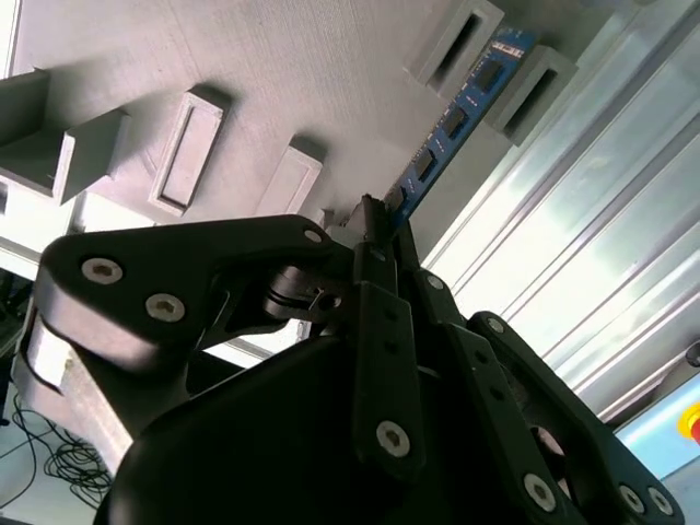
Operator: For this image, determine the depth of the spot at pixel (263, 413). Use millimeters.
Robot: The spot at pixel (263, 413) sits about 67 millimeters away.
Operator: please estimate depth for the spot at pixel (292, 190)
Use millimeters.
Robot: 201 millimeters.
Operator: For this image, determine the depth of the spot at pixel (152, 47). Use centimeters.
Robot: 17.9 centimeters from the camera.
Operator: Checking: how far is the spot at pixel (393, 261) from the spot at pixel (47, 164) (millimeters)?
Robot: They're about 160 millimeters apart.
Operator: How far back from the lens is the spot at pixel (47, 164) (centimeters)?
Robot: Close to 18.5 centimeters.
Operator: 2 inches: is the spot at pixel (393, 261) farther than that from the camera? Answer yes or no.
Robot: yes
